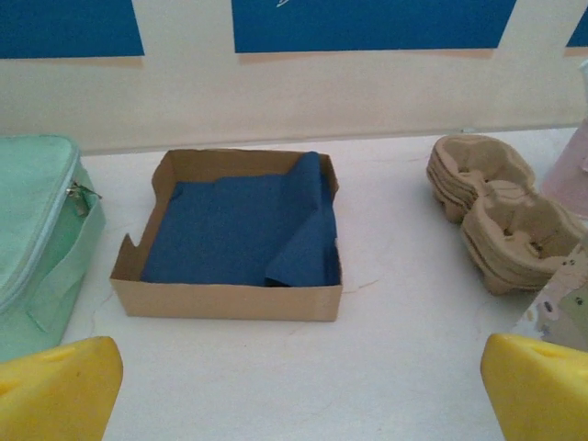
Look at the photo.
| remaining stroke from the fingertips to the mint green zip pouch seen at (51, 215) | 0.221m |
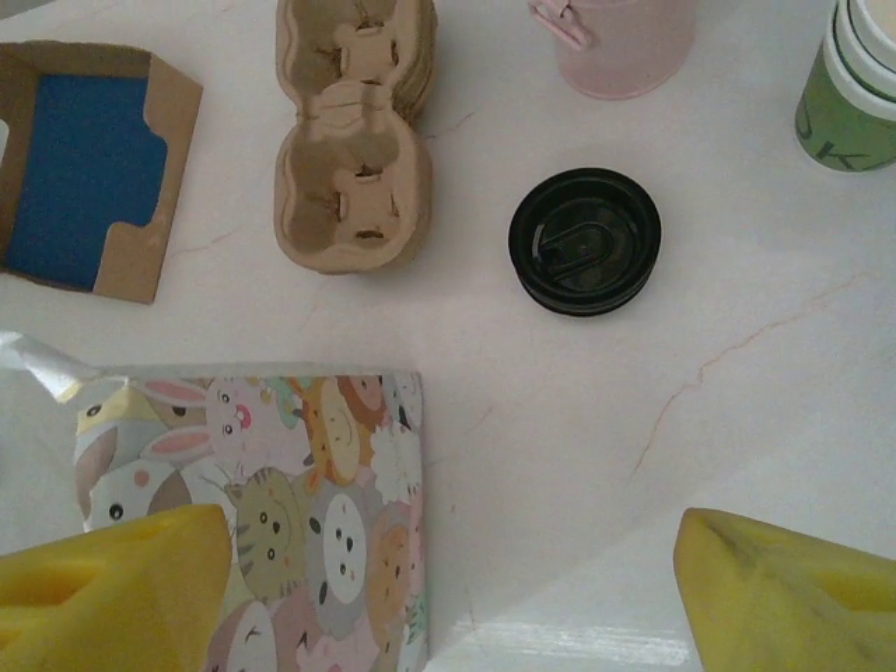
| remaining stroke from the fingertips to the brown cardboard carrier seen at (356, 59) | 0.381m |
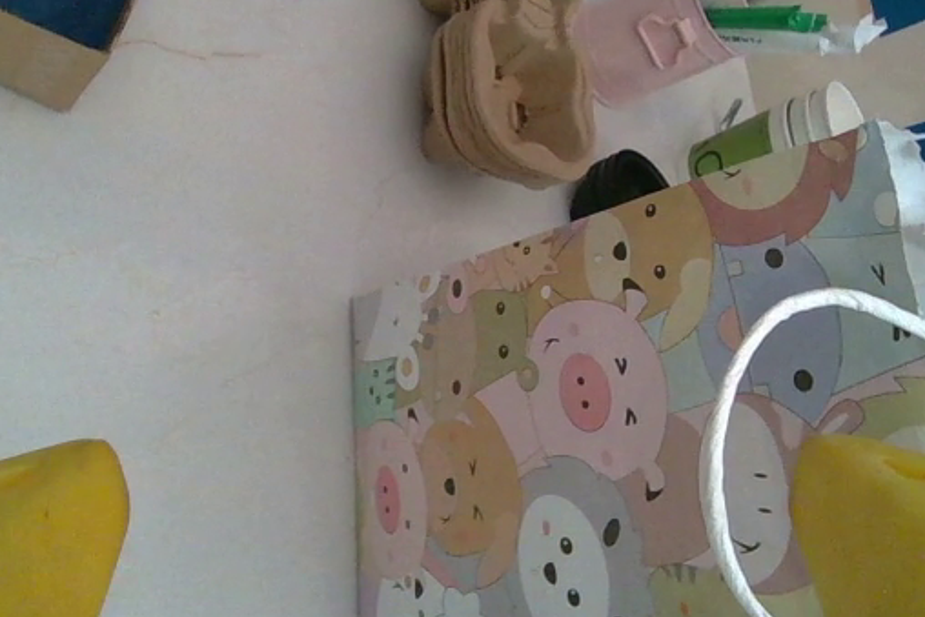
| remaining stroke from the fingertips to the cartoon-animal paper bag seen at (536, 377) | 0.147m |
